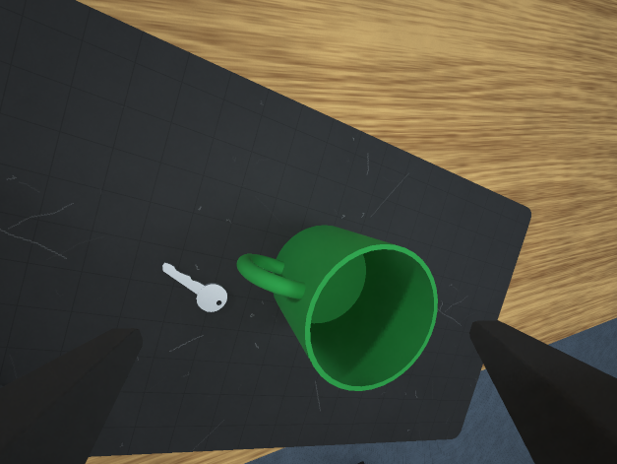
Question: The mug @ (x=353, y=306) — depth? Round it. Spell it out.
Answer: Ten inches

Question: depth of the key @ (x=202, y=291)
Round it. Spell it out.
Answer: Eight inches

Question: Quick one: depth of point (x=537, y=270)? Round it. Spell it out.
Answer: Fourteen inches

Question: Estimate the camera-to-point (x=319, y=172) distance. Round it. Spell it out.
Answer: Nine inches

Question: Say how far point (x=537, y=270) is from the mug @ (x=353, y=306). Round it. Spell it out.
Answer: Eleven inches

